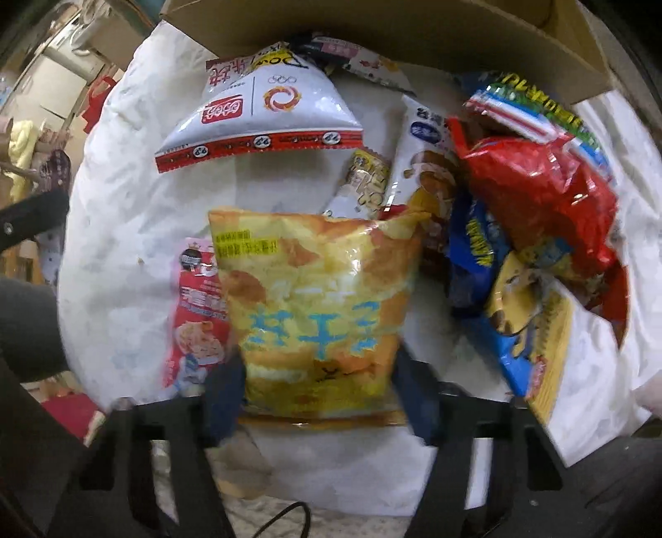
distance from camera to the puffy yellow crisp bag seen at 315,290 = 7.8 cm.
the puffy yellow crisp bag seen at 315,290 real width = 6.0 cm.
